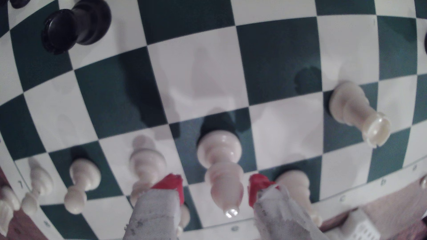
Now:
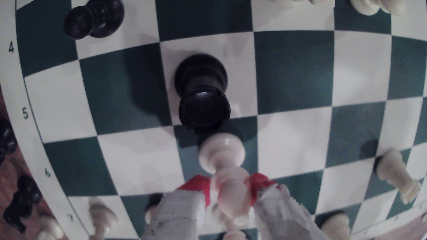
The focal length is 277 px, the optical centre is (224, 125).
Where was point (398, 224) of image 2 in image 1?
[387, 190]
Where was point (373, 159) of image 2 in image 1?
[319, 94]
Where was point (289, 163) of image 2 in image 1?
[197, 99]
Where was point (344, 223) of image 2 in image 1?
[301, 182]
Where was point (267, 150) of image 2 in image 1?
[166, 84]
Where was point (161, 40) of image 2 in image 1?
moved
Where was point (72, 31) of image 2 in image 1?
on the gripper
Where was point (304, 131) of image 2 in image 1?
[205, 58]
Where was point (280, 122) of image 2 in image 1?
[173, 49]
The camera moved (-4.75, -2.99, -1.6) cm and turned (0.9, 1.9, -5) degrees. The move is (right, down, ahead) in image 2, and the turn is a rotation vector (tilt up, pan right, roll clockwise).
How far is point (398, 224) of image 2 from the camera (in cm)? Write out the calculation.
Same point in image 1: (387, 190)
Lens distortion: too large to triangulate
Depth by eye ~ 19.0 cm
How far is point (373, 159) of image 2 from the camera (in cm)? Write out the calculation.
Same point in image 1: (319, 94)
Lens distortion: too large to triangulate
Depth by eye ~ 14.4 cm
